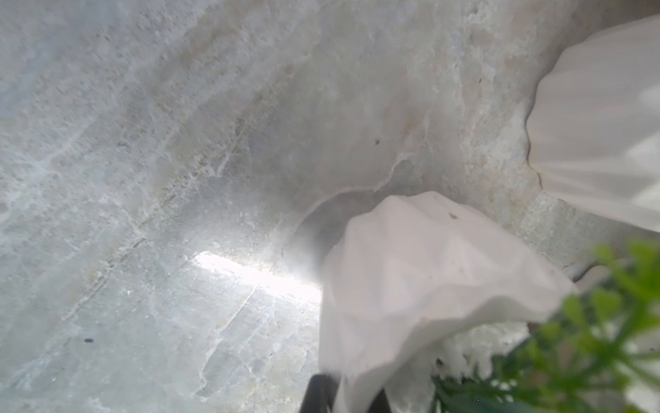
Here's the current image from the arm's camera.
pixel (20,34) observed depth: 132mm
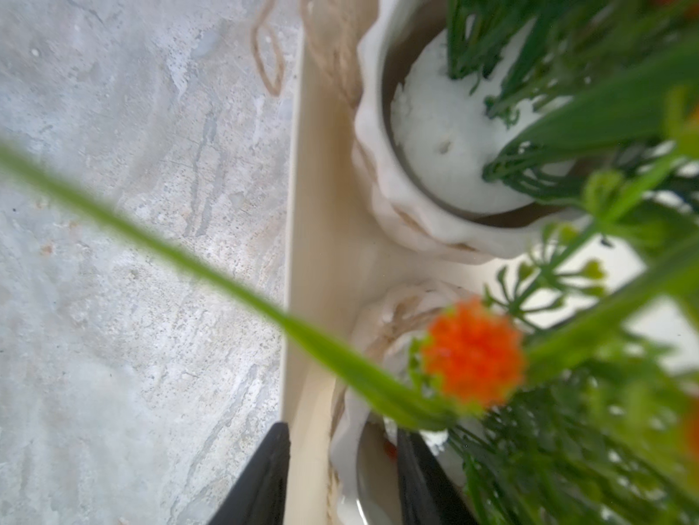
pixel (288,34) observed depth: 165mm
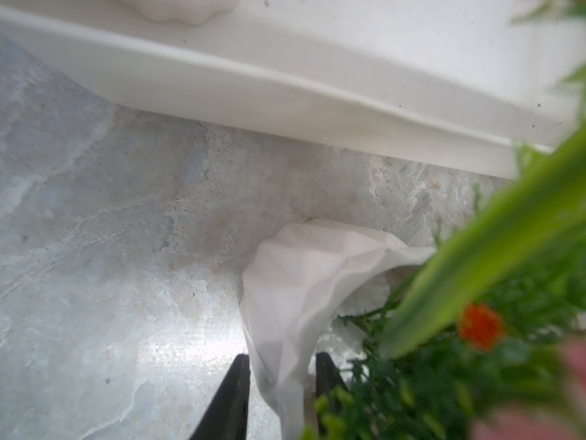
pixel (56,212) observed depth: 113mm
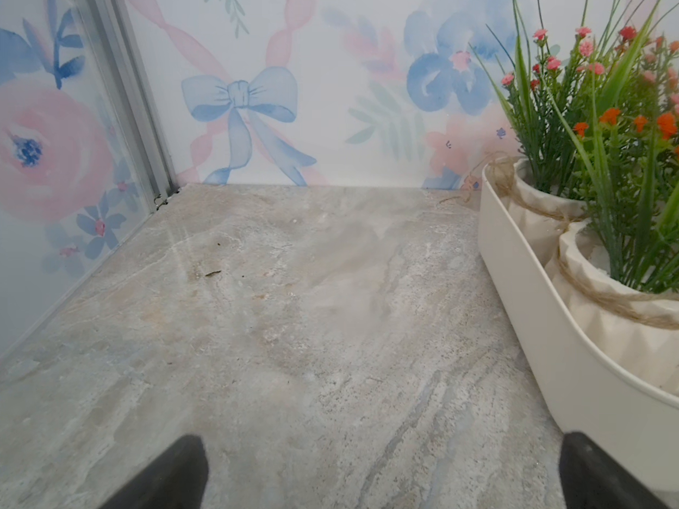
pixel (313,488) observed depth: 192mm
